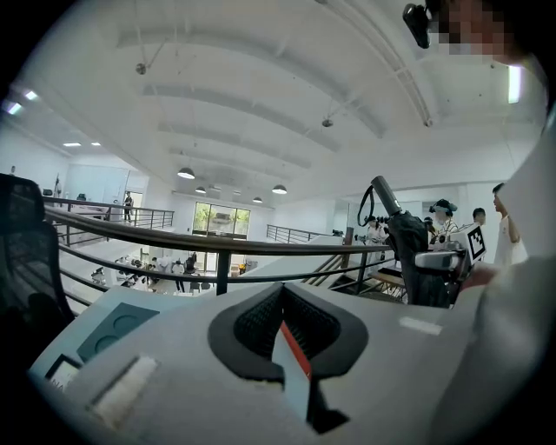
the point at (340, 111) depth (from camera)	7 feet
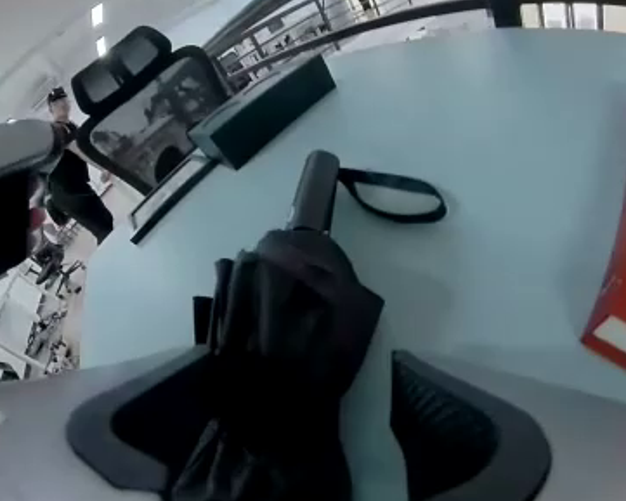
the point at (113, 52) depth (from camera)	2 feet
